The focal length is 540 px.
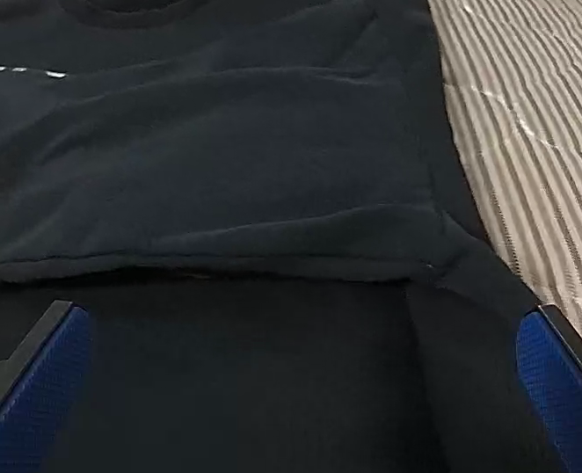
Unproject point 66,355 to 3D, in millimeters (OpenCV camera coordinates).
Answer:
(-45, 25, 102)

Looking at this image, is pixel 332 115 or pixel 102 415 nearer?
pixel 102 415

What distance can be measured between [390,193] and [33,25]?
365 millimetres

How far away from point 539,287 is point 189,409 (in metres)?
0.16

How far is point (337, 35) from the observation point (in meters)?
0.34

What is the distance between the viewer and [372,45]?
329 millimetres

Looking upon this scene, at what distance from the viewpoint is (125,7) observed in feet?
1.37

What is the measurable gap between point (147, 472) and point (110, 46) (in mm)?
326

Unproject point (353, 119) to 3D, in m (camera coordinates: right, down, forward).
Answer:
(0.033, -0.060, 0.277)

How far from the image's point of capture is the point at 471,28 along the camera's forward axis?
37.7 cm

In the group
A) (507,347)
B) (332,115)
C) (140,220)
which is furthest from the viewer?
(332,115)

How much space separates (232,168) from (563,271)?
16.4 cm

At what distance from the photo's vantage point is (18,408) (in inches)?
3.19

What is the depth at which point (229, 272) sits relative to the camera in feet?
0.79

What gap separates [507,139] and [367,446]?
0.655ft

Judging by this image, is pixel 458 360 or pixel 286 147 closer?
pixel 458 360

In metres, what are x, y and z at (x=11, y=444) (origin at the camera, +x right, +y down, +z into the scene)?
(-0.046, 0.036, 0.078)

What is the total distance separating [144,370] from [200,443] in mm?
40

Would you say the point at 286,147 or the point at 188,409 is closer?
the point at 188,409

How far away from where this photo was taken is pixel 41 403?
9.0 centimetres

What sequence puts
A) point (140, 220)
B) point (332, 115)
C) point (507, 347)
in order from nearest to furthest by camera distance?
point (507, 347) → point (140, 220) → point (332, 115)

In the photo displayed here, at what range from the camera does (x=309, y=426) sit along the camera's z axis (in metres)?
0.19

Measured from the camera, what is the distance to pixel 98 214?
0.783ft
